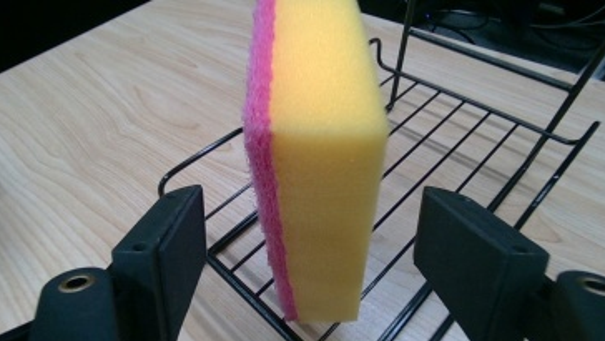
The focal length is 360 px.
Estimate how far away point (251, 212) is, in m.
0.240
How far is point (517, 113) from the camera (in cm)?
27.5
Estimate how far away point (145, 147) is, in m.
0.292
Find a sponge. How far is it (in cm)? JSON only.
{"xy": [316, 157], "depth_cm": 7.3}
